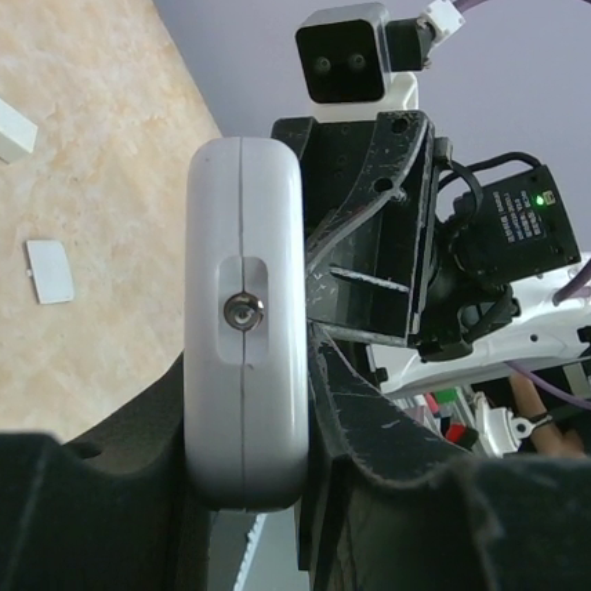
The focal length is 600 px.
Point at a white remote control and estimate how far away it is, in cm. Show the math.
Location: (246, 398)
Endpoints: (246, 138), (246, 508)
Apparent span = 508 - 138 = 370 px
Actual span ~ 5.2 cm
Distance = focal length * actual span / apparent span = 600 * 5.2 / 370 = 8.4 cm
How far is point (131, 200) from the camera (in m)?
0.581
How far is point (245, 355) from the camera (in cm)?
8.0
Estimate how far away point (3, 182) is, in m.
0.444
